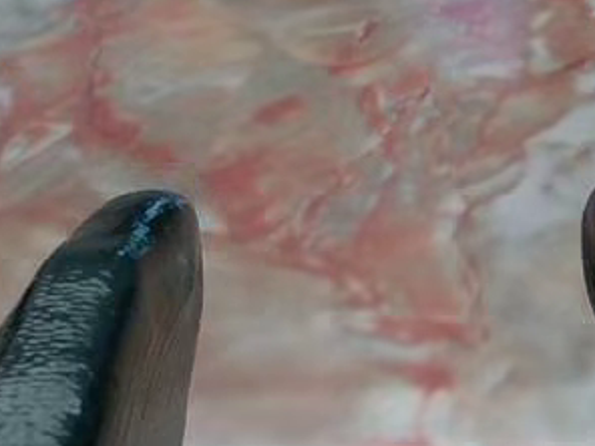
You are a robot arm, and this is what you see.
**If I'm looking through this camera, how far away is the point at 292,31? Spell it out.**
Forty-three centimetres

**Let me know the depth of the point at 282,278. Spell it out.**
Twenty-five centimetres

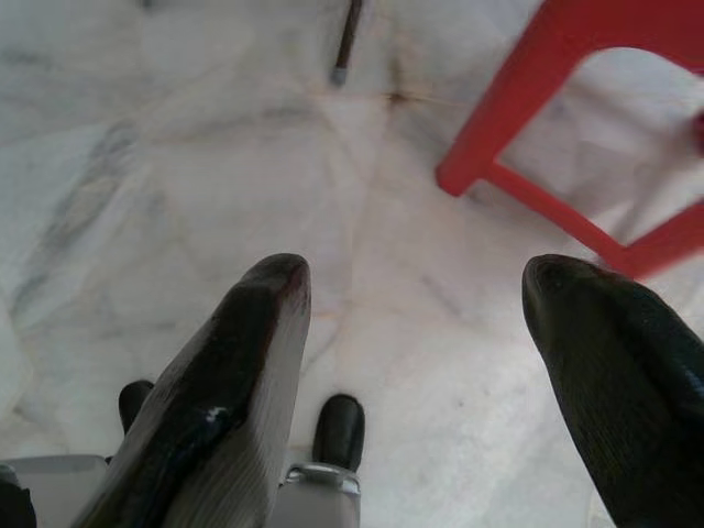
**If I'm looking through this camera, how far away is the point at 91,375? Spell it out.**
Sixty-six centimetres

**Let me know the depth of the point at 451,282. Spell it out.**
Sixty-six centimetres

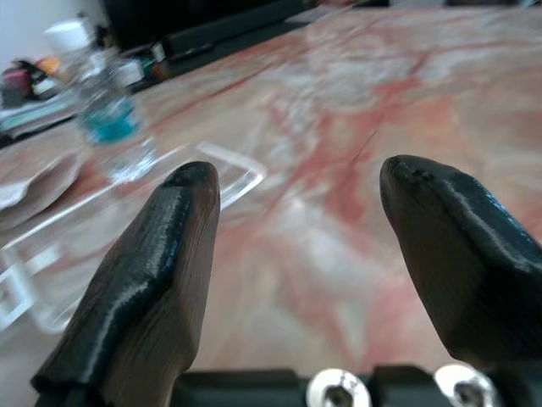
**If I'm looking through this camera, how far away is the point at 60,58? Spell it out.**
Twenty-six centimetres

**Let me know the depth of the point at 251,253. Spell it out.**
Twenty-two centimetres

